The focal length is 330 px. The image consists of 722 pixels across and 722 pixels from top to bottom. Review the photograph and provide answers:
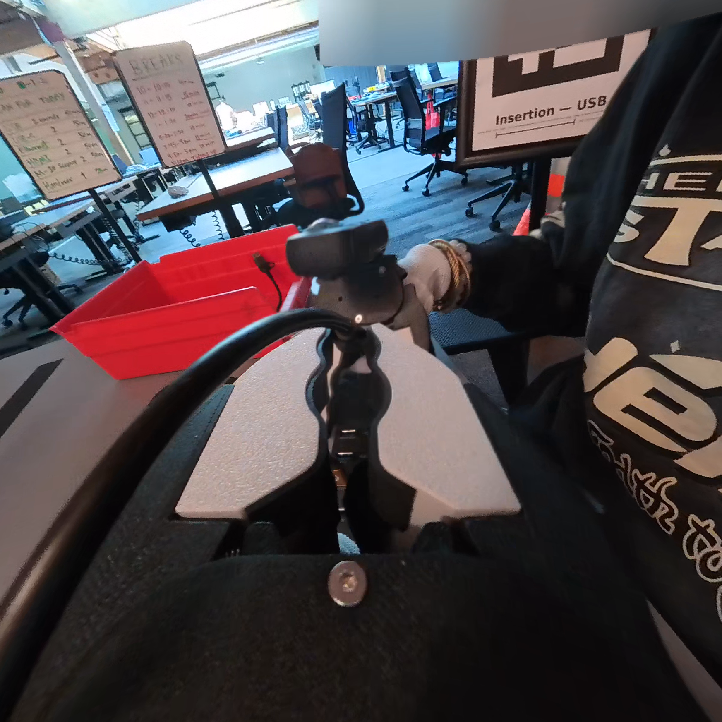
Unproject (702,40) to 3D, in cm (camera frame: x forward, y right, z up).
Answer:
(20.9, 21.0, 19.9)

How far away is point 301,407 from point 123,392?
471 mm

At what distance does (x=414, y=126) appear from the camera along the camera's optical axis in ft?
9.917

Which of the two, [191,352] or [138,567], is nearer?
[138,567]

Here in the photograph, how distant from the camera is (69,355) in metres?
0.568

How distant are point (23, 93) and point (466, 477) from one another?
1.627 metres

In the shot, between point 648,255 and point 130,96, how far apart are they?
1.459m

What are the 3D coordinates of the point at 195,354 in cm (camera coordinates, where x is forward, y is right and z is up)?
(42.7, -21.7, 0.9)

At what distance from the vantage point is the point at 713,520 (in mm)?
200

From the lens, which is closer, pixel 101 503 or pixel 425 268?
pixel 101 503

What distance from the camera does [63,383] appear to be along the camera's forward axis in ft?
1.624

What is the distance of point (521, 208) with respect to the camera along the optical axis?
238.8 cm

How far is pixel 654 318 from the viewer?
0.220 metres

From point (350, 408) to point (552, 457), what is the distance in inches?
7.13

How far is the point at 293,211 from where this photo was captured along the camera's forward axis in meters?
2.037

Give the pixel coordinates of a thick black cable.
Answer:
[212, 369]

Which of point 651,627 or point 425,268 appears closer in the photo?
point 651,627

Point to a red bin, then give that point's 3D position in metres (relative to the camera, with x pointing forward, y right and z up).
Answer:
[177, 313], at (0.375, -0.213, 0.055)

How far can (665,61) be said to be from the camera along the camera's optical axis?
0.748 feet
